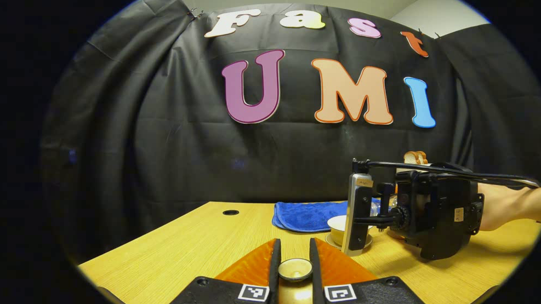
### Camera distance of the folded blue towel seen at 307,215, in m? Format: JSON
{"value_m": 0.41}

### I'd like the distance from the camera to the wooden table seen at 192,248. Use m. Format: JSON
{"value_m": 0.27}

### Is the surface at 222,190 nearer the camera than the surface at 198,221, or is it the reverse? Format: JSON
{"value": "surface at 198,221"}

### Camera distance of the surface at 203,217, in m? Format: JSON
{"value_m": 0.48}

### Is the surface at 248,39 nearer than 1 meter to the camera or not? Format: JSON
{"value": true}

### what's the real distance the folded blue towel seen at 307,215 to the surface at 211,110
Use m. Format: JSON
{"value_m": 0.57}

